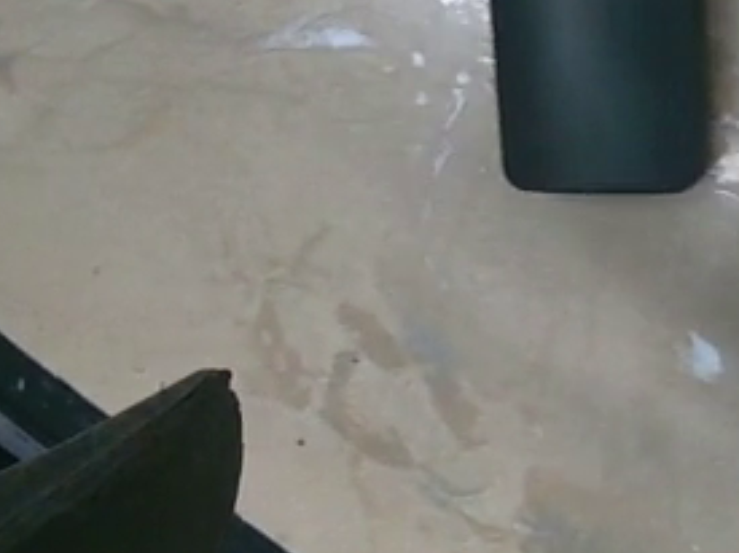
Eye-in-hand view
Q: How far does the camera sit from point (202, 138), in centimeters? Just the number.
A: 24
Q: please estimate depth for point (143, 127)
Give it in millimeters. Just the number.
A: 248
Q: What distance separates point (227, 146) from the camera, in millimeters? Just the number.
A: 239
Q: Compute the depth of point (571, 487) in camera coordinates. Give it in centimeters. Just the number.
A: 22
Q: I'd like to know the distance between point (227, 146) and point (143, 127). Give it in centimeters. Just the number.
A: 2
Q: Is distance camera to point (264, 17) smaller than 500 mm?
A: Yes.
